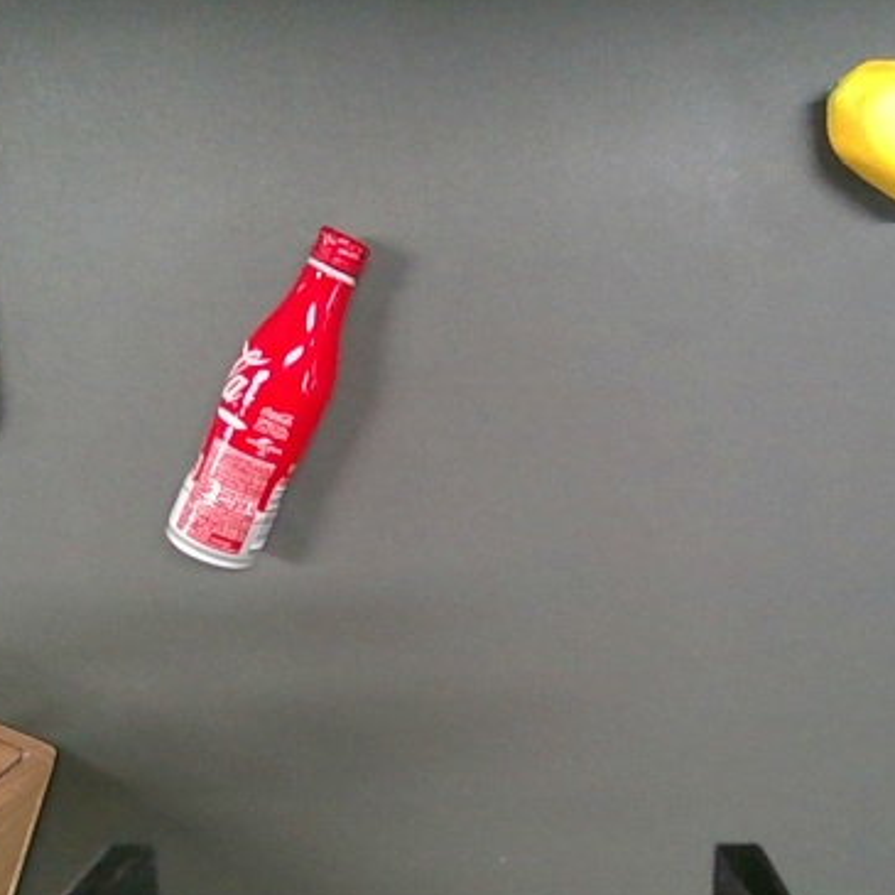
the bottle at pixel <285, 371> z distance from camera: 48.4 cm.
required jaw opening for the bottle at pixel <285, 371>: 5.0 cm.
the bottle at pixel <285, 371> overall length: 18.7 cm.
